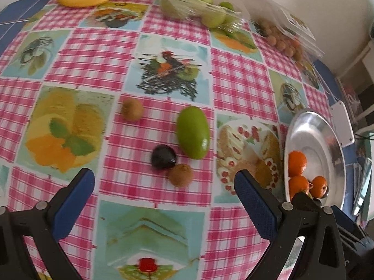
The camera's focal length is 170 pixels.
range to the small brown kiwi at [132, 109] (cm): 17.2
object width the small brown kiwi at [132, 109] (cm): 2.6
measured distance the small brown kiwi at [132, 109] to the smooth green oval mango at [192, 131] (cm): 6.5
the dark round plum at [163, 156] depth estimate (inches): 6.3
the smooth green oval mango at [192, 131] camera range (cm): 16.4
